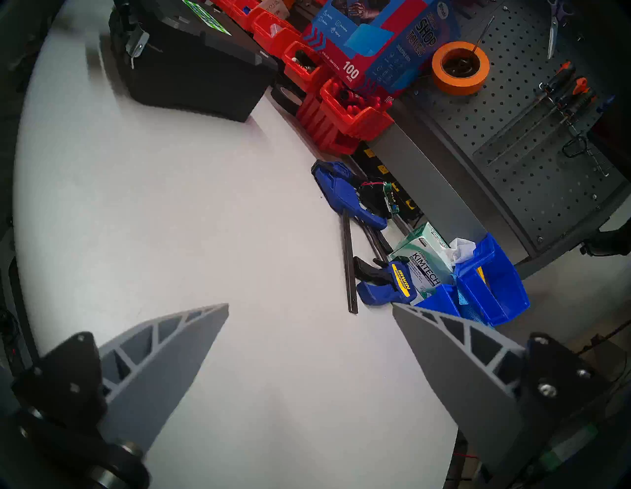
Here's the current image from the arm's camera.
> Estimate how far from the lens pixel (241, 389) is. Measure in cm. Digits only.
16.3
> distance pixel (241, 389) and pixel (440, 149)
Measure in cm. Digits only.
58.4
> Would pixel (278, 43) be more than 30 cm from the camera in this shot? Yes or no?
Yes
